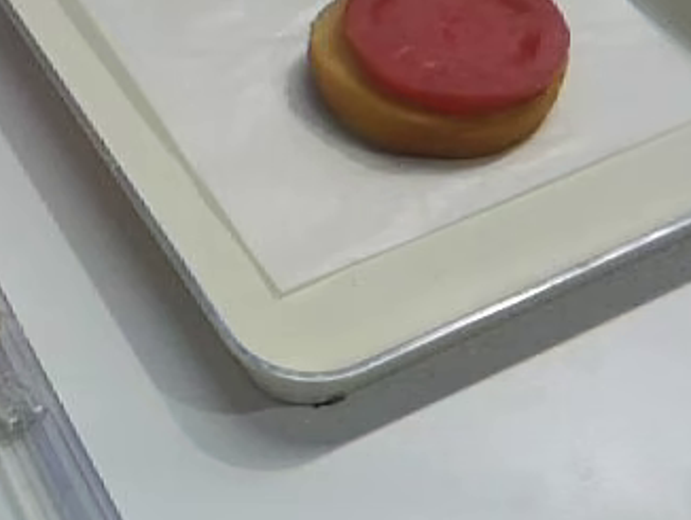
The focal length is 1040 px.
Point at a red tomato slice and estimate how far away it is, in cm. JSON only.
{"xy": [454, 35], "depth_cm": 38.3}
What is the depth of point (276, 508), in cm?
30.8
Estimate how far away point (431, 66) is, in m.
0.374
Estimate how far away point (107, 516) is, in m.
0.307
